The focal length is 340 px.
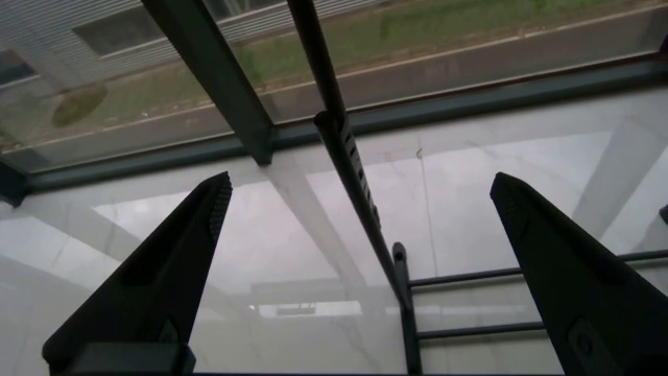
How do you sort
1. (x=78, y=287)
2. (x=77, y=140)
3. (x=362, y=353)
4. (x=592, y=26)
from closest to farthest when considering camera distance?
(x=362, y=353) < (x=592, y=26) < (x=78, y=287) < (x=77, y=140)

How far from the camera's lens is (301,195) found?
1237 mm

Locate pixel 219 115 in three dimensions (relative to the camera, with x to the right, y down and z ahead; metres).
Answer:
(-0.450, -0.305, 1.370)

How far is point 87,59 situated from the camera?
119.3 centimetres

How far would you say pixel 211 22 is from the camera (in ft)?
3.444

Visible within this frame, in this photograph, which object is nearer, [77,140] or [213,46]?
[213,46]

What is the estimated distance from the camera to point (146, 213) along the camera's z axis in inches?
55.45

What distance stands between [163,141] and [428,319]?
130.4cm

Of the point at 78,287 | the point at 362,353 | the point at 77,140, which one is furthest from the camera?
the point at 77,140

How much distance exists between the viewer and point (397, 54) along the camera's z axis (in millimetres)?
1133

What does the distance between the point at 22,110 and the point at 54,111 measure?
0.453 ft

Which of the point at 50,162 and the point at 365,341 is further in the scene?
the point at 50,162

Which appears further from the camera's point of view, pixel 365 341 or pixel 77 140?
pixel 77 140

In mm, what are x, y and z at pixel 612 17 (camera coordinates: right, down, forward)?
(845, -522, 1004)

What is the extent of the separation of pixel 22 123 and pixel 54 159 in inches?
8.94

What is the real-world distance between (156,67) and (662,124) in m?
1.654

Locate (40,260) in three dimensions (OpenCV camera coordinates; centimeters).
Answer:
(-125.0, 30.0, 144.5)

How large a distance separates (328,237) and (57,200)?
1432 millimetres

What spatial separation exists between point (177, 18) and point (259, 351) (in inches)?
37.33

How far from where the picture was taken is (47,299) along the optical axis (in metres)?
1.309

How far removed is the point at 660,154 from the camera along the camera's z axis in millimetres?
962

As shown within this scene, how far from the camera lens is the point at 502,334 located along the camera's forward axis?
0.831 metres

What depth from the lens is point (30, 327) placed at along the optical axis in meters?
1.252
